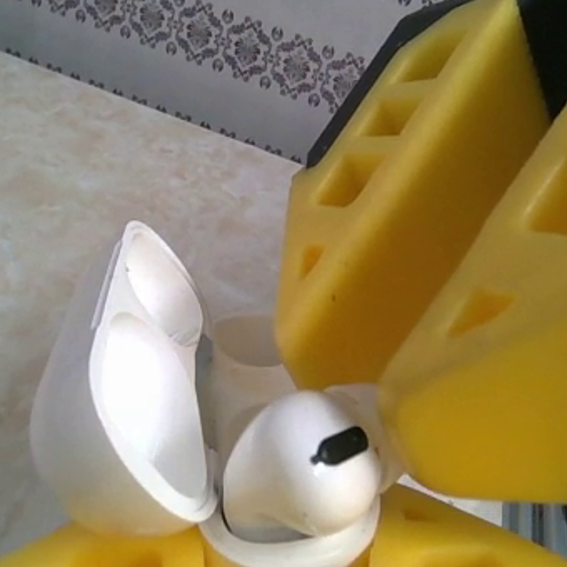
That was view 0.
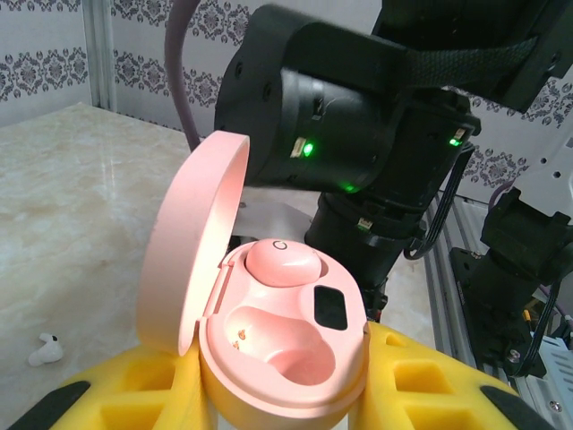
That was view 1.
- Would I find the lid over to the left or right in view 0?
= left
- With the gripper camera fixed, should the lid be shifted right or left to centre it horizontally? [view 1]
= right
